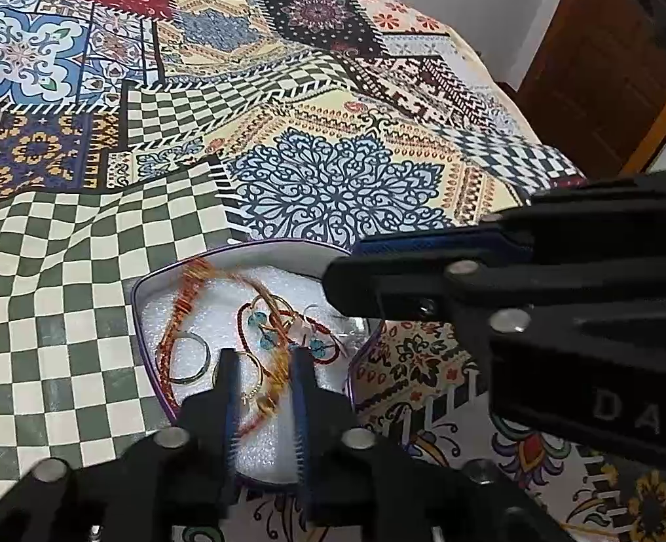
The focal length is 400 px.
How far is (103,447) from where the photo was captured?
0.439ft

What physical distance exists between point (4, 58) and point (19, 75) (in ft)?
0.088

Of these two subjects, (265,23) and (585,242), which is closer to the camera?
(585,242)

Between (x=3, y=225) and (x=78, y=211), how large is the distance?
0.049 m

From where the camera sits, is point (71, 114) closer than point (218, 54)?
Yes

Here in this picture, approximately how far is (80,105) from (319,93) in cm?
20.9

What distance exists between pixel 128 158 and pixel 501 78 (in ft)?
7.374

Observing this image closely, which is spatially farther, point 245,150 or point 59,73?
point 59,73

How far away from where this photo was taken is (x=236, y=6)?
502 mm

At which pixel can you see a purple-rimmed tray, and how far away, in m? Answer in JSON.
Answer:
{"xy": [145, 323], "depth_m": 0.142}

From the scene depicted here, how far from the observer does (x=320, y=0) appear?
534mm

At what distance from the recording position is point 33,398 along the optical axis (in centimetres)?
13.2

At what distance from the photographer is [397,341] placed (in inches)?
7.28

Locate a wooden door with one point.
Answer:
(608,67)

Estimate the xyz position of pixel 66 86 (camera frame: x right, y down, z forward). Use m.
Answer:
(-0.236, -0.170, 0.279)

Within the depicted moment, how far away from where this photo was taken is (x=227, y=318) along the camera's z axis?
15.8cm

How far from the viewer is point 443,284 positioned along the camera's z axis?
9.3cm

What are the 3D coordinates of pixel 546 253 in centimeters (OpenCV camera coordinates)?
(6.5, -0.5, 10.9)

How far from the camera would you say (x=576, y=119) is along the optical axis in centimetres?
158.7
